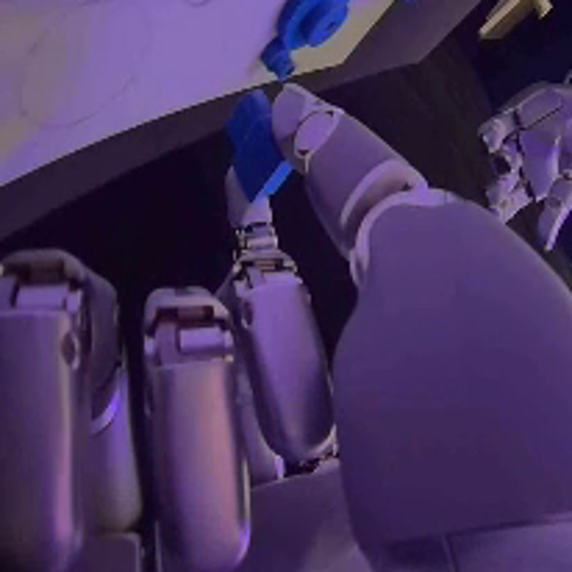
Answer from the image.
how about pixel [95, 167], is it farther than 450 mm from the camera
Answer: No
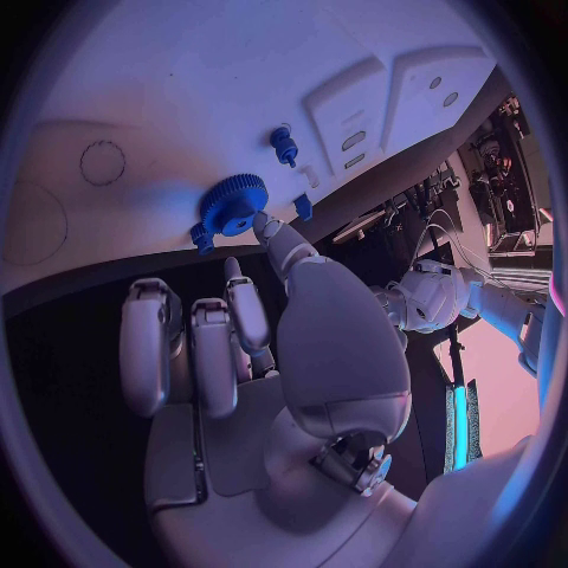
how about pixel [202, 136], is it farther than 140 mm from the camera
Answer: No
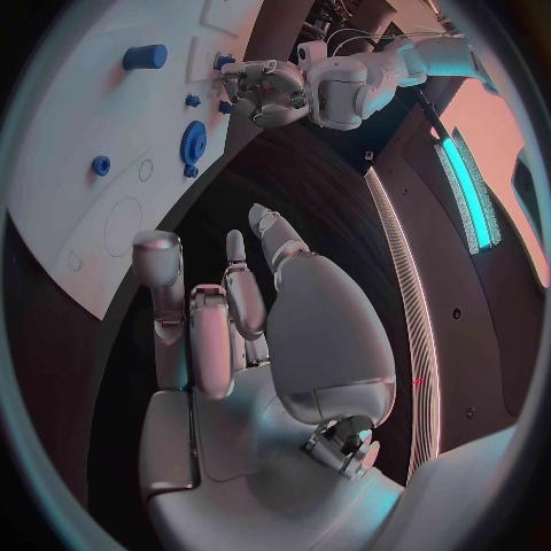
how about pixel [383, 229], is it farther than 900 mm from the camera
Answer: Yes
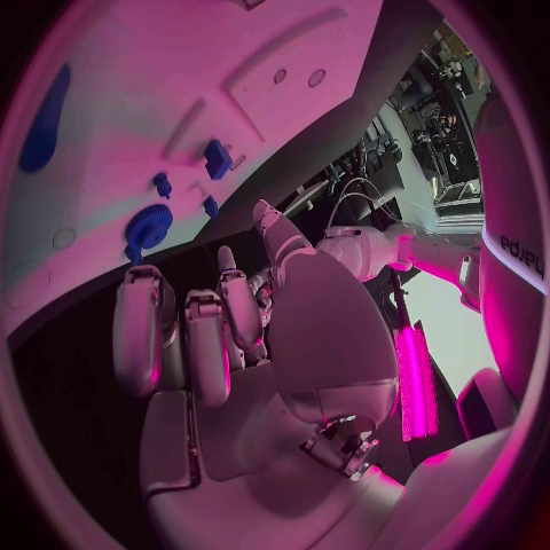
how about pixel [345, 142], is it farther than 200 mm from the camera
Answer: Yes
